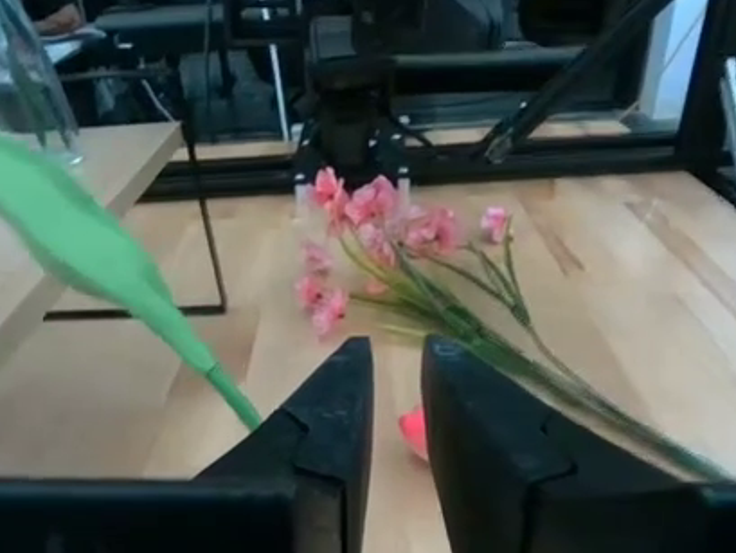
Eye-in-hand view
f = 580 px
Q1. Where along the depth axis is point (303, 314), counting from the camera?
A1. 0.432 metres

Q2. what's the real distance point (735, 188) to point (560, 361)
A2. 0.330 metres

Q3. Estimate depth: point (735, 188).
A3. 0.570 metres

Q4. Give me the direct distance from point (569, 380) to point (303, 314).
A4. 0.188 metres

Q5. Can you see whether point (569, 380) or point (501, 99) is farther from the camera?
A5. point (501, 99)

